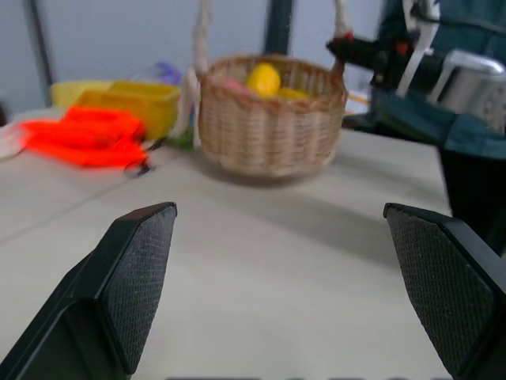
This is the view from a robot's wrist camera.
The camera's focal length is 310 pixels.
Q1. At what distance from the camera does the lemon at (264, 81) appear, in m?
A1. 0.462m

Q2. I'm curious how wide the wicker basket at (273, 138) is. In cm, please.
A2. 18.0cm

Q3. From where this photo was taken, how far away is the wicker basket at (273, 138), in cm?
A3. 36.3cm

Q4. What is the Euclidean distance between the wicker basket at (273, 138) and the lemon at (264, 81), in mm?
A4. 142mm

